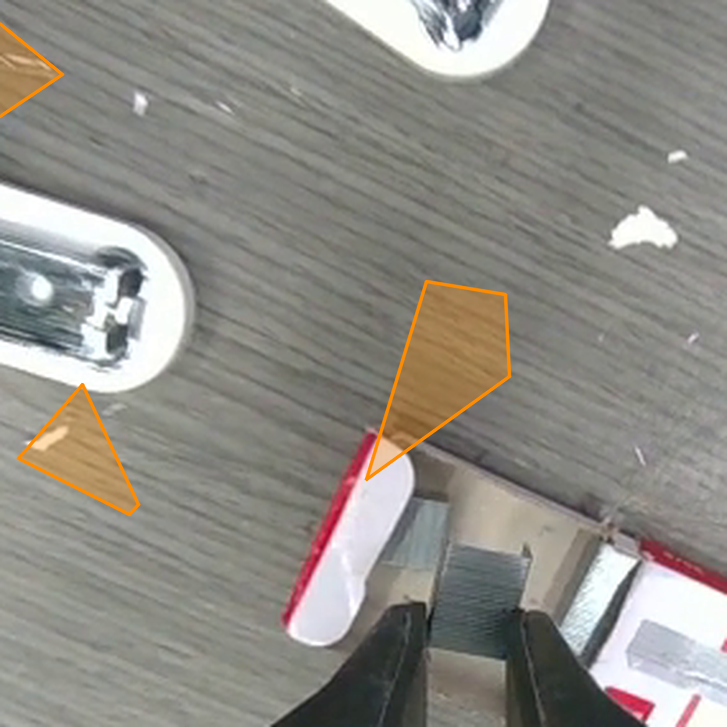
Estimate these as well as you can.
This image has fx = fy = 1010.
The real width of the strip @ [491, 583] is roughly 0.012 m.
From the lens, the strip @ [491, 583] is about 0.143 m away.
